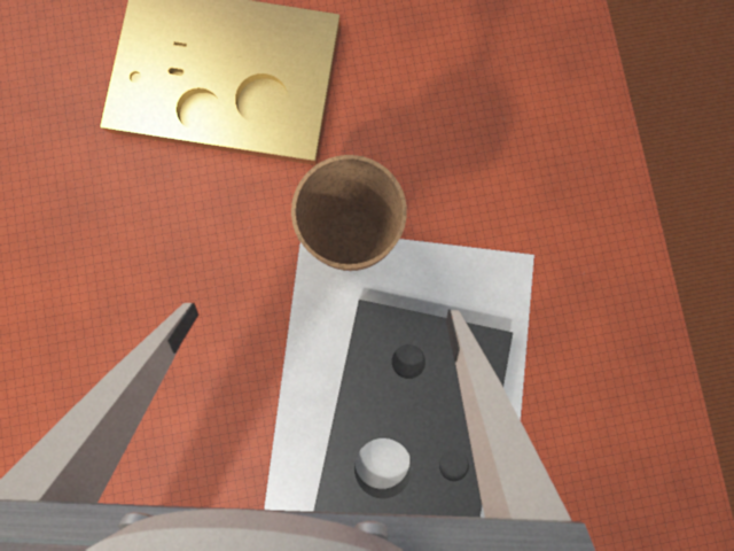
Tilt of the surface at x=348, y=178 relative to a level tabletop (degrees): 85 degrees
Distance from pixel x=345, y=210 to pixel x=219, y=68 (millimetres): 194 mm
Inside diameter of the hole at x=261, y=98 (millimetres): 54 mm
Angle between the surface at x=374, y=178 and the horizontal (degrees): 87 degrees
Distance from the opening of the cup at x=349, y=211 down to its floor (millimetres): 99 mm
